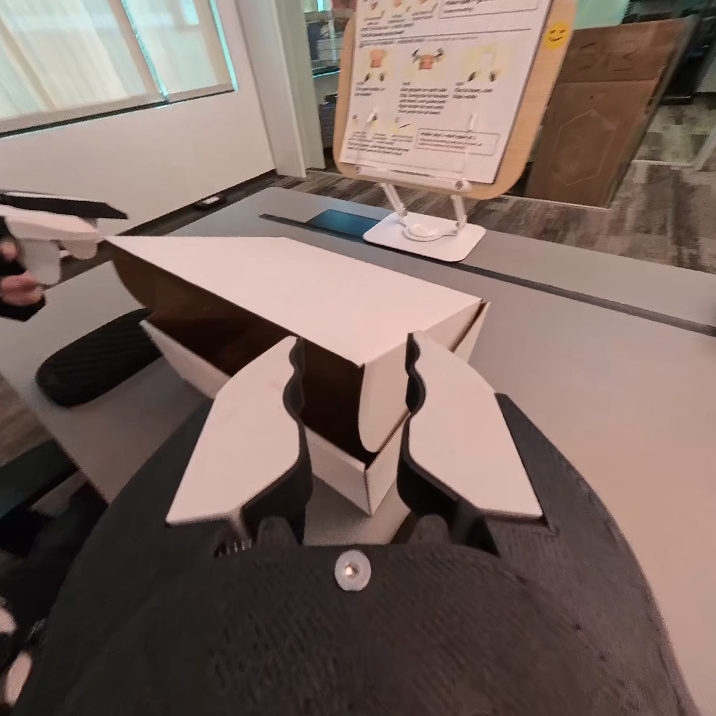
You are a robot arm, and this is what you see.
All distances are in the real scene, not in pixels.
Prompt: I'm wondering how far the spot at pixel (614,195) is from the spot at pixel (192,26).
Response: 3.5 m

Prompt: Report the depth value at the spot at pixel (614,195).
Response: 2.2 m

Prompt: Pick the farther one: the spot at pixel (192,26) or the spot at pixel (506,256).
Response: The spot at pixel (192,26)

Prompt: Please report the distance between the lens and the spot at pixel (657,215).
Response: 2.1 m

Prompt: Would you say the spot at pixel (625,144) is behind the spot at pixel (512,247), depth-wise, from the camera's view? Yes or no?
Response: Yes

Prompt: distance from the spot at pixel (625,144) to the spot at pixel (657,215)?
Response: 0.6 m

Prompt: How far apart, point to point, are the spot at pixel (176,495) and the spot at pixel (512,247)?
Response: 0.7 m

